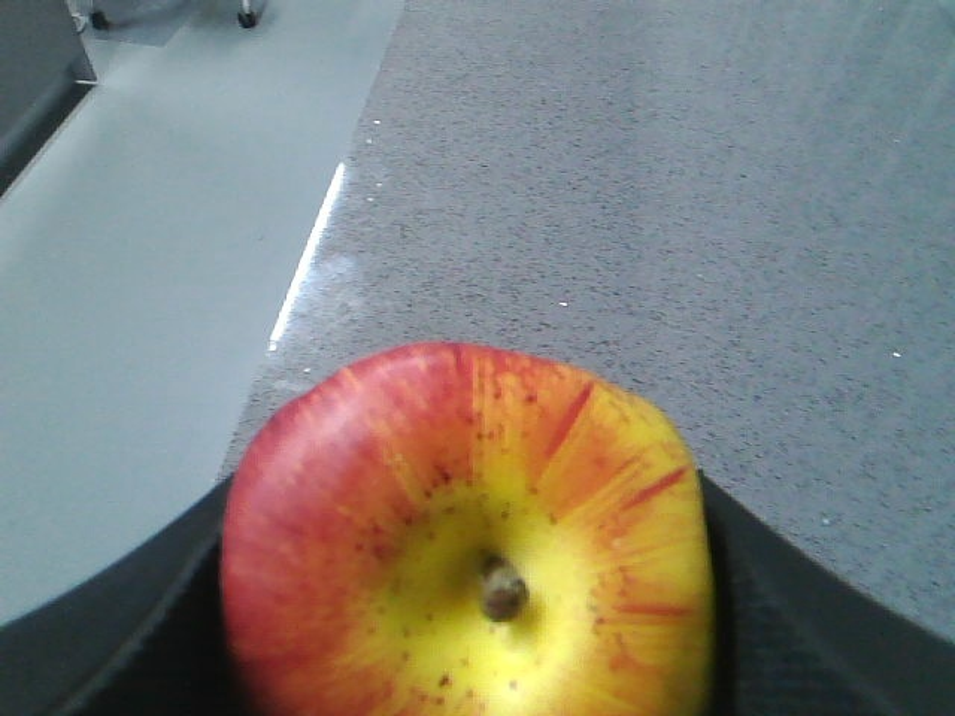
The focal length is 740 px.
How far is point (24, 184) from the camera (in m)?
1.96
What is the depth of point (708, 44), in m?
0.86
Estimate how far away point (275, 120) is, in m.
2.19
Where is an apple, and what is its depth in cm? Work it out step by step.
Pixel: (466, 530)
Edges: (224, 529), (705, 529)
Span in pixels = 705 - 224 = 481 px
Physical span: about 5.7 cm
Distance = focal length * physical span / span in pixels = 740 * 5.7 / 481 = 8.8 cm
